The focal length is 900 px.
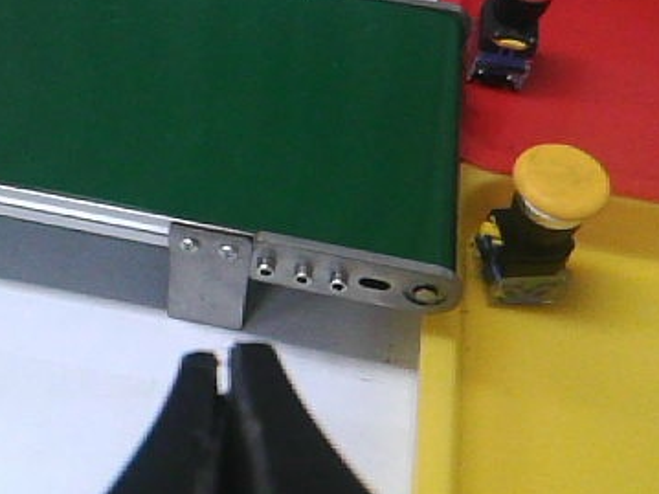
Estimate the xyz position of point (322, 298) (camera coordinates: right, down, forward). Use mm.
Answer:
(-4, 23, 415)

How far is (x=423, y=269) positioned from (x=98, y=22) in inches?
7.31

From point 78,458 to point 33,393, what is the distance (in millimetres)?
34

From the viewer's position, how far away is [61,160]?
1.157 ft

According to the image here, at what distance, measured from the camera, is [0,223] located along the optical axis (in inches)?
16.30

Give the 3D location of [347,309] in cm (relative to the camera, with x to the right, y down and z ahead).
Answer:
(0.8, 2.8, 41.4)

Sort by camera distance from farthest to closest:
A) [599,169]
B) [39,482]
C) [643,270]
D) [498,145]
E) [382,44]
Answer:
1. [498,145]
2. [643,270]
3. [382,44]
4. [599,169]
5. [39,482]

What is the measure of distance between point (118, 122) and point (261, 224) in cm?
7.8

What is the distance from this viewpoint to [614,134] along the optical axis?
1.634ft

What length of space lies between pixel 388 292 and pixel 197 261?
0.08 meters

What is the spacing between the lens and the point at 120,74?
0.38 metres

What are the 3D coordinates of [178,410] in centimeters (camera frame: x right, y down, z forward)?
(-1.6, 1.7, 9.5)

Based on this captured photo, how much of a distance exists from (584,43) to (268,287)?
0.25m

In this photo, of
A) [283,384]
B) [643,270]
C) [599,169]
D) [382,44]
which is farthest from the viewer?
[643,270]

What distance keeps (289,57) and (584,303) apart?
17.5cm

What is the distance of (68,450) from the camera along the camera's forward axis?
0.36 m

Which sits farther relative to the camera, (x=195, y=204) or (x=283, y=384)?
(x=195, y=204)

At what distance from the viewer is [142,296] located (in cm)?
40.4

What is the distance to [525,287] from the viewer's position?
1.354 ft

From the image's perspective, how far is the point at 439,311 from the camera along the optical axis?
14.34 inches

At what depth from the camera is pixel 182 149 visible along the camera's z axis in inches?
14.38

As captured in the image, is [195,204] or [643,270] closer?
[195,204]

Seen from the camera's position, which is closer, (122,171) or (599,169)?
(122,171)
